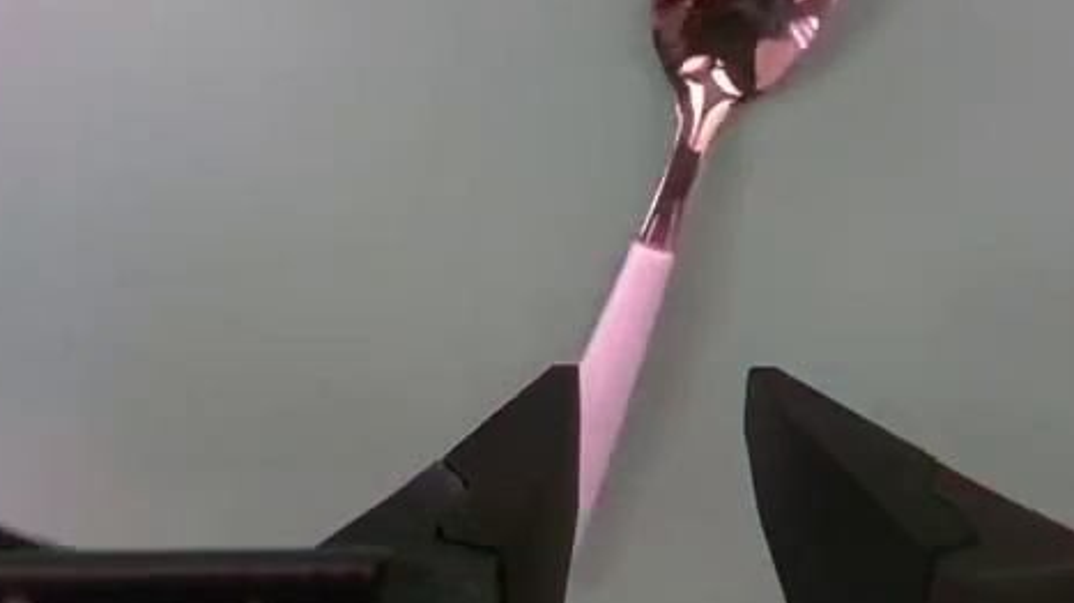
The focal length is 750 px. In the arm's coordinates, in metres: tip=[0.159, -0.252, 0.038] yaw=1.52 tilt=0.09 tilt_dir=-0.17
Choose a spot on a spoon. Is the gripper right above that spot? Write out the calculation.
Spoon: at (677, 157)
Going straight down, the gripper lands at: (652, 276)
Error right in the image ~ 0.004 m
Error up in the image ~ 0.024 m
Image right, in the arm's axes = (cos(yaw), sin(yaw)) = (cos(1.52), sin(1.52)) = (0.051, 0.999)
Image up, in the arm's axes = (-sin(yaw), cos(yaw)) = (-0.999, 0.051)
Move = error right * image right + error up * image up = 0.004 * (0.051, 0.999) + 0.024 * (-0.999, 0.051) = (-0.024, 0.005) m
New position = tip + move = (0.159, -0.252) + (-0.024, 0.005) = (0.135, -0.247) m
Length of the move = sqrt((-0.024)**2 + 0.005**2) = 0.025 m
Lined up (within 0.02 m)? 0.025 >= 0.02, so no
